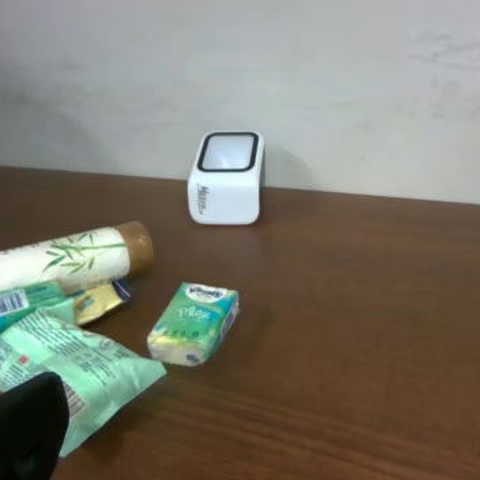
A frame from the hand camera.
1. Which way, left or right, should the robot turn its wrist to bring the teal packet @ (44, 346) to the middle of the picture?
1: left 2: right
1
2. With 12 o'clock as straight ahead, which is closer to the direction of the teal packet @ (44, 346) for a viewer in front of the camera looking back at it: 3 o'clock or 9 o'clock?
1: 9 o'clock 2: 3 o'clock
2
